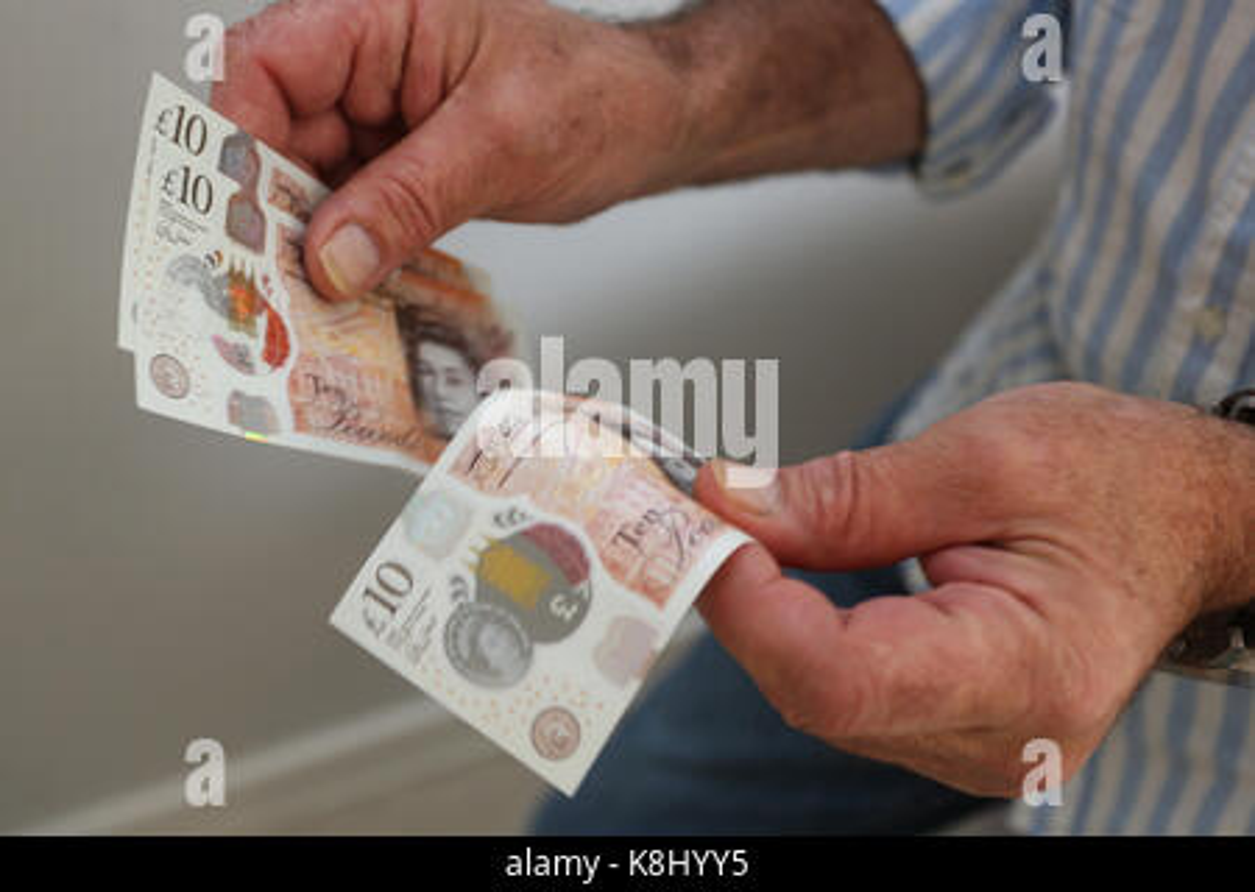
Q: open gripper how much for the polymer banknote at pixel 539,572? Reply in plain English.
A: 6.7 centimeters wide.
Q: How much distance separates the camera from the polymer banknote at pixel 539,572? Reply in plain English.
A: Roughly 42.7 centimeters.
